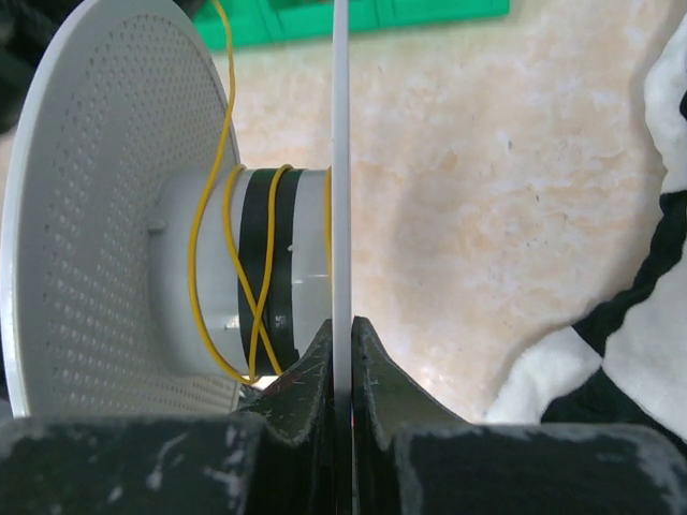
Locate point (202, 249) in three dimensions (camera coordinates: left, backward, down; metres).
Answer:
(0.049, -0.162, -0.003)

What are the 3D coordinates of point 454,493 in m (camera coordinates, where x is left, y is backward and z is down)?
(-0.007, -0.030, 0.015)

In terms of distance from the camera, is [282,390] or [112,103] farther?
[112,103]

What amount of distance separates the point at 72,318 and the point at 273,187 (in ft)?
0.258

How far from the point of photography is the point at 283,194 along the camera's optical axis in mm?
168

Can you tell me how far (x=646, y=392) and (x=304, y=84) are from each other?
428 mm

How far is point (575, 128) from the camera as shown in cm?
40.3

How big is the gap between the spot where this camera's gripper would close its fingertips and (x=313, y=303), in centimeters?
1.6

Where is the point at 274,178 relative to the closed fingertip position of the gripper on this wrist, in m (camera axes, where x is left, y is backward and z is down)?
(0.027, -0.022, -0.050)

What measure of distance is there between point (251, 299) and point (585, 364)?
0.965 feet

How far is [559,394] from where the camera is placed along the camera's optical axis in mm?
356

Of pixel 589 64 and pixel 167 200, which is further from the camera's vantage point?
pixel 589 64

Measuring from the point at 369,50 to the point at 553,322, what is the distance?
32.6 centimetres

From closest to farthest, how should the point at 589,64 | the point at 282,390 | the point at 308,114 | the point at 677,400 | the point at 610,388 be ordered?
the point at 282,390 < the point at 677,400 < the point at 610,388 < the point at 589,64 < the point at 308,114

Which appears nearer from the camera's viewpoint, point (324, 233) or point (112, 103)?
point (112, 103)

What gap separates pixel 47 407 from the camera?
10.2 centimetres

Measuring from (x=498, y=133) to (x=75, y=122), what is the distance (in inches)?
15.16

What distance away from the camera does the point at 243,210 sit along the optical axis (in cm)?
16.6

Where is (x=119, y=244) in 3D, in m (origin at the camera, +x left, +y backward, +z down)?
(0.066, -0.138, -0.004)

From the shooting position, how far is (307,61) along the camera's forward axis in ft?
1.681

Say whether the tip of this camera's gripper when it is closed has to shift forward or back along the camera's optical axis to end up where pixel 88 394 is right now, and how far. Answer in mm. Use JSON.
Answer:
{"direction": "back", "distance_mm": 30}

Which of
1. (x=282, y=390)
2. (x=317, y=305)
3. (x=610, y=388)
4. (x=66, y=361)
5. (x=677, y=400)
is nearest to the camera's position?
(x=282, y=390)

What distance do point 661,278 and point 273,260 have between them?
299 millimetres

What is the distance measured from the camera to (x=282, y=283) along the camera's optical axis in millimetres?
160

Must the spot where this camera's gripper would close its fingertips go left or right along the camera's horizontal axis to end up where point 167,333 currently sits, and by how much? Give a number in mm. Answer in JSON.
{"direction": "left", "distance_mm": 61}

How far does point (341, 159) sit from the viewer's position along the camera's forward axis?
0.366ft

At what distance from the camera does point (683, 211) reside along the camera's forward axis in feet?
1.052
